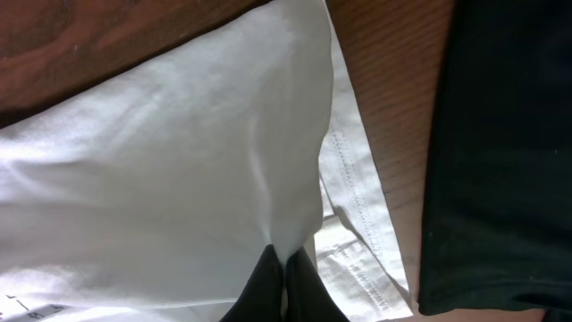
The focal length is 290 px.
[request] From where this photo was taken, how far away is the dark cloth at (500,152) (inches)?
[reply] Its depth is about 6.8in.
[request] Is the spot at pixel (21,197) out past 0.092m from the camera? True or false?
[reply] true
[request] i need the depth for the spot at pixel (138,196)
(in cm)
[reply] Looks like 19.6cm.
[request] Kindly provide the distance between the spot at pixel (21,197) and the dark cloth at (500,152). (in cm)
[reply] Looks like 31.6cm.
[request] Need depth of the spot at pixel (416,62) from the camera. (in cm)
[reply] It's about 15.1cm away.
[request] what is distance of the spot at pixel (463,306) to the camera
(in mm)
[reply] Its depth is about 233mm.
